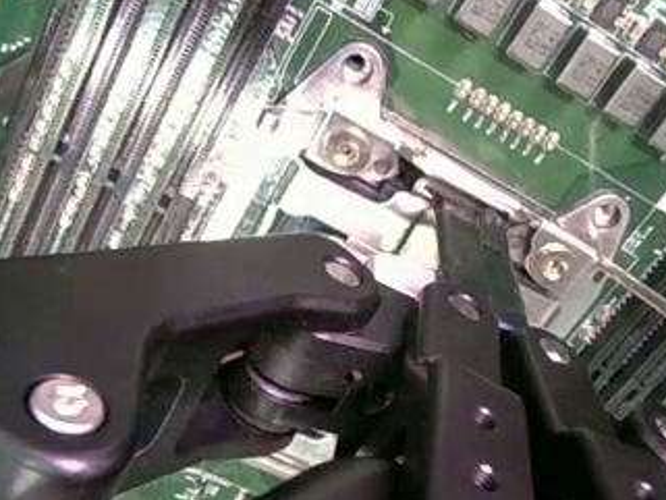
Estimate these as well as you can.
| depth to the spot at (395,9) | 0.14 meters |
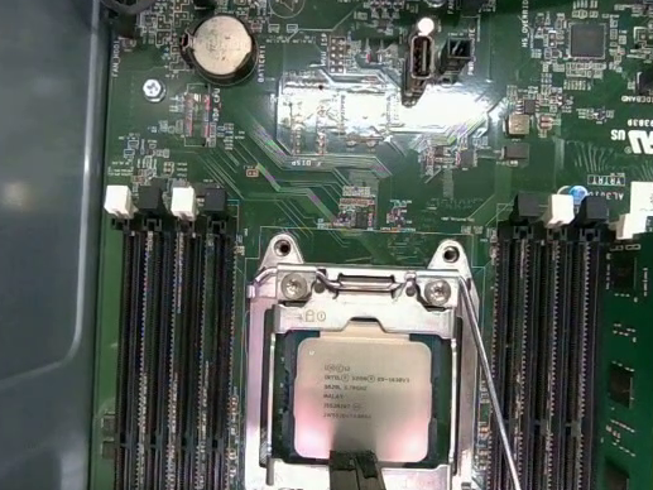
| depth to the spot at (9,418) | 0.13 meters |
